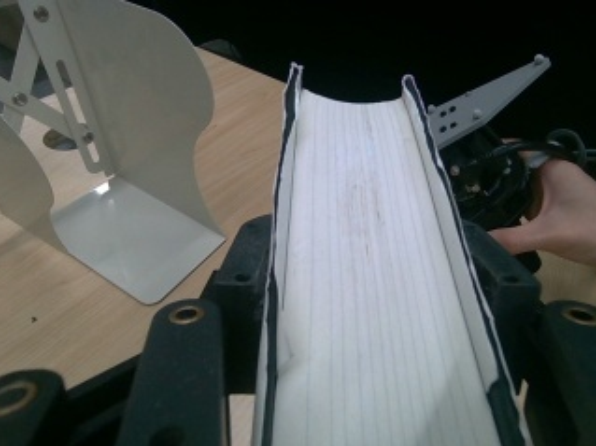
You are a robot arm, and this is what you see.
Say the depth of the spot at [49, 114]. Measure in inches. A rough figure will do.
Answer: Around 12 in.
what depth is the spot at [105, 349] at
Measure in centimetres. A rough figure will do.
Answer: The spot at [105, 349] sits about 27 cm away.
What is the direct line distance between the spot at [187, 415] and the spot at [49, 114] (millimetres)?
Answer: Looks like 329 mm.
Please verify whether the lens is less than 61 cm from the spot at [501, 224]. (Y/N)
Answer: Y
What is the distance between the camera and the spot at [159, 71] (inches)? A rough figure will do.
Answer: 10 in or so.
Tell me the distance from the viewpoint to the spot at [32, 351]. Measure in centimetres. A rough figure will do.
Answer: The camera is 27 cm from the spot at [32, 351].
